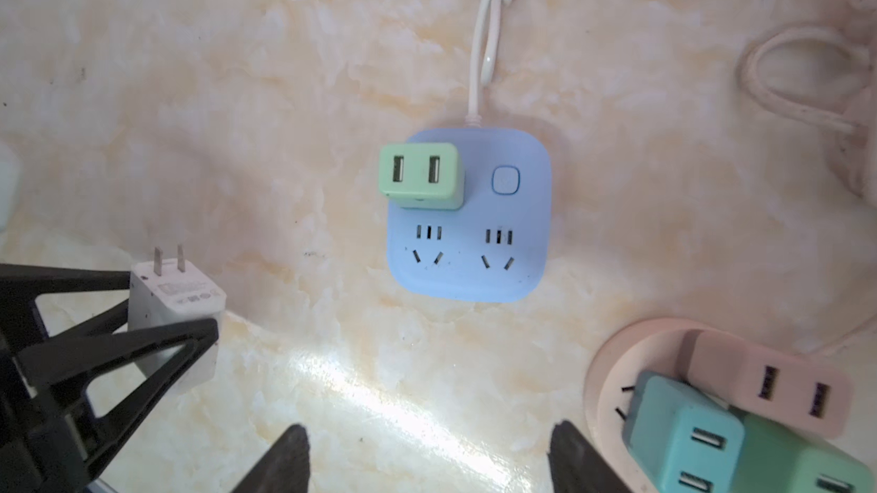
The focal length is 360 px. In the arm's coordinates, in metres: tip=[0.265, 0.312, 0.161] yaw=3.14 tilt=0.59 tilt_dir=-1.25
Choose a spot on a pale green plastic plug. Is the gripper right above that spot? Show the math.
Pale green plastic plug: at (420, 167)
Where the gripper would land: (468, 343)
Error right in the image ≈ -0.015 m
Error up in the image ≈ 0.092 m
Image right, in the arm's axes = (cos(yaw), sin(yaw)) = (cos(3.14), sin(3.14)) = (-1.000, 0.002)
Image up, in the arm's axes = (-sin(yaw), cos(yaw)) = (-0.002, -1.000)
Move = error right × image right + error up × image up = -0.015 × (-1.000, 0.002) + 0.092 × (-0.002, -1.000) = (0.015, -0.092) m
New position = tip + move = (0.265, 0.312) + (0.015, -0.092) = (0.280, 0.220) m
Length of the move = √(0.015² + (-0.092)²) = 0.093 m
Lined up (within 0.02 m)? 0.093 ≥ 0.02, so no
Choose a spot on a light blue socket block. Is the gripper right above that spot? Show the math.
Light blue socket block: at (459, 277)
Where the gripper would land: (468, 343)
Error right in the image ≈ -0.002 m
Error up in the image ≈ 0.042 m
Image right, in the arm's axes = (cos(yaw), sin(yaw)) = (cos(3.14), sin(3.14)) = (-1.000, 0.002)
Image up, in the arm's axes = (-sin(yaw), cos(yaw)) = (-0.002, -1.000)
Move = error right × image right + error up × image up = -0.002 × (-1.000, 0.002) + 0.042 × (-0.002, -1.000) = (0.002, -0.042) m
New position = tip + move = (0.265, 0.312) + (0.002, -0.042) = (0.267, 0.270) m
Length of the move = √(0.002² + (-0.042)²) = 0.042 m
Lined up (within 0.02 m)? 0.042 ≥ 0.02, so no
